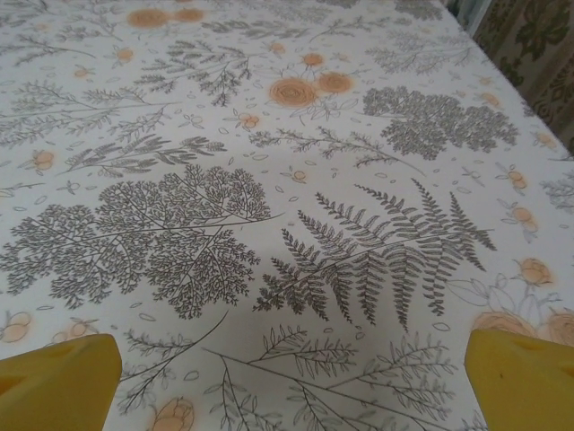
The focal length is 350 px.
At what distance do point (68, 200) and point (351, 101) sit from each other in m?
0.226

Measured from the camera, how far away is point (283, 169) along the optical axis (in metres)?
0.248

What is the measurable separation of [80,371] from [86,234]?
0.151m

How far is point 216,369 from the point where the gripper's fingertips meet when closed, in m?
0.094

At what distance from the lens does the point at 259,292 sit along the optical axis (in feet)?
0.639

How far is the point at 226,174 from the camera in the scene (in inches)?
9.51

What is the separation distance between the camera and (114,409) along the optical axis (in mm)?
157

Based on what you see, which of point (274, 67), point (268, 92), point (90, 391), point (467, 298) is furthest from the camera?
point (274, 67)

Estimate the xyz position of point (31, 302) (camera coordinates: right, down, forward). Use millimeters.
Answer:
(-136, 46, 182)

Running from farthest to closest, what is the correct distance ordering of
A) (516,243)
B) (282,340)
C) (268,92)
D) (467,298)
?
(268,92) → (516,243) → (467,298) → (282,340)

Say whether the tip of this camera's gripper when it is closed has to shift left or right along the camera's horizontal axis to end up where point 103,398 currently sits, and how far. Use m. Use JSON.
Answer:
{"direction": "left", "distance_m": 0.048}

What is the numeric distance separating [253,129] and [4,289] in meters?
0.184

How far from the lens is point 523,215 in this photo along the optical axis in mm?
241

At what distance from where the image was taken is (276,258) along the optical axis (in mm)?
208

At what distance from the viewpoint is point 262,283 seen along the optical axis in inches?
7.80

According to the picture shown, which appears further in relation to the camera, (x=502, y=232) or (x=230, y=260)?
(x=502, y=232)

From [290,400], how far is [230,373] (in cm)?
3.1

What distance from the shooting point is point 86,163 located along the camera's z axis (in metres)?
0.238

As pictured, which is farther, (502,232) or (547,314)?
(502,232)

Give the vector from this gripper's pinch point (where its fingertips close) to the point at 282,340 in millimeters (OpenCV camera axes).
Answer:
(-5, 29, 87)

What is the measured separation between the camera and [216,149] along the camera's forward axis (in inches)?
10.01

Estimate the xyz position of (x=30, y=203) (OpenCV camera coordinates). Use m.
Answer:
(-0.162, -0.007, 0.216)

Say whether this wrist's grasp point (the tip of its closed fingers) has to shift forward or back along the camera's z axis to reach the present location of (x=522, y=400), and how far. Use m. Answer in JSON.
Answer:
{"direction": "back", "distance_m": 0.020}

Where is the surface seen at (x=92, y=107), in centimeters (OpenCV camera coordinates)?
(-15.4, -8.4, 27.1)

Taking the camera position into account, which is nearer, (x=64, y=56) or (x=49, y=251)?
(x=49, y=251)

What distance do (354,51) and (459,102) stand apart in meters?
0.113

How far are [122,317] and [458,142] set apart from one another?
268mm
